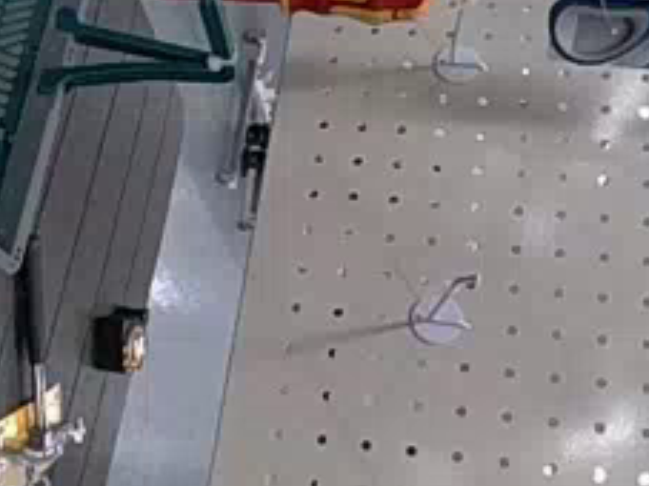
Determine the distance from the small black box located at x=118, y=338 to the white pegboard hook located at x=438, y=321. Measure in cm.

53 cm

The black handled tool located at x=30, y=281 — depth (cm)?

64 cm

